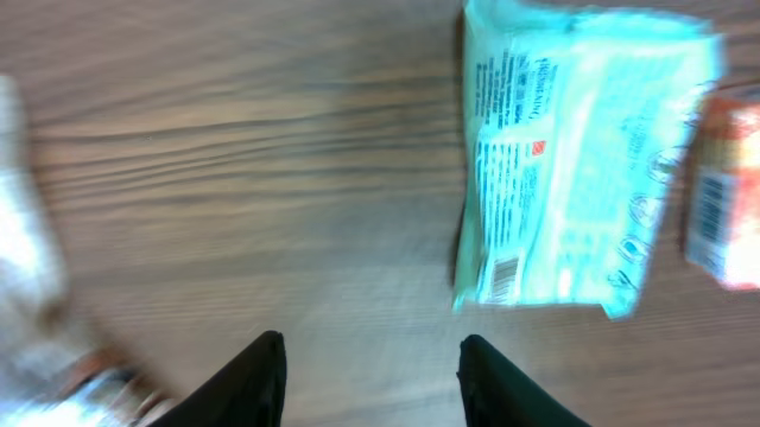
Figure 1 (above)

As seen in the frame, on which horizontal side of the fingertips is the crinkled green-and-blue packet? right
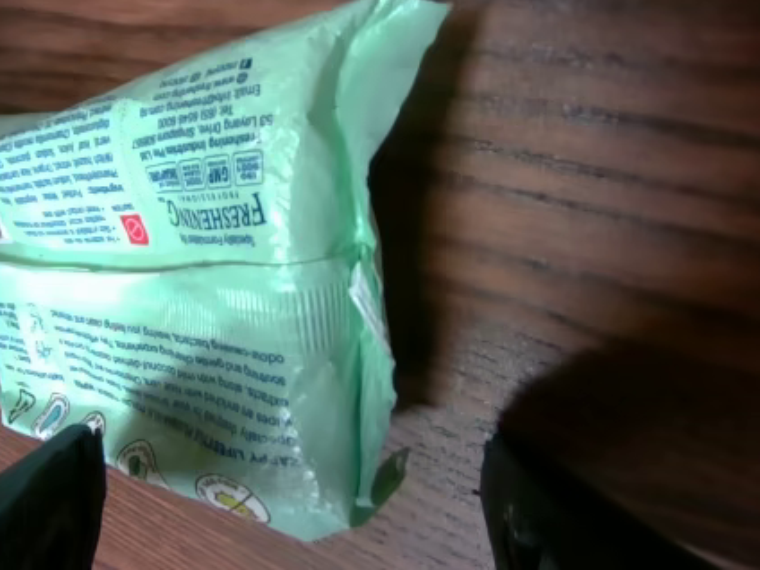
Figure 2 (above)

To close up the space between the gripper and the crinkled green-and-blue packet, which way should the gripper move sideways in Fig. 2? left
